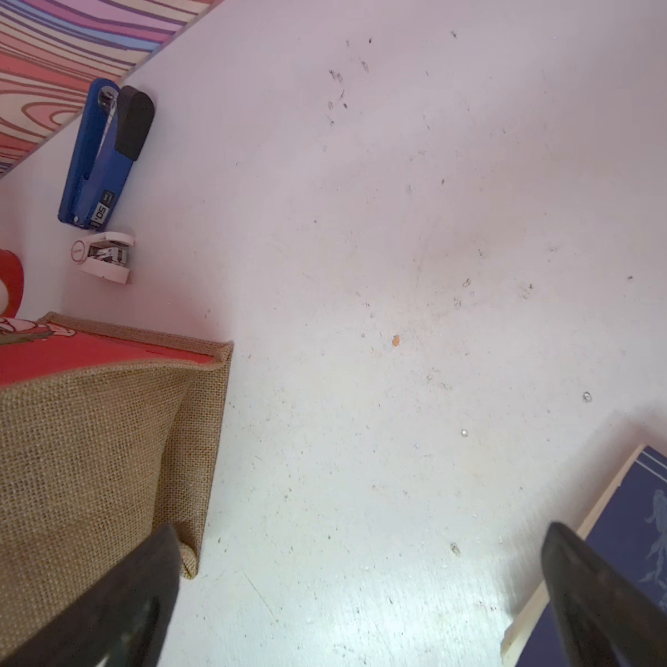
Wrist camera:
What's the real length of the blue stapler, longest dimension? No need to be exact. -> 150mm or so.
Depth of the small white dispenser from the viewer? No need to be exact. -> 390mm from the camera.
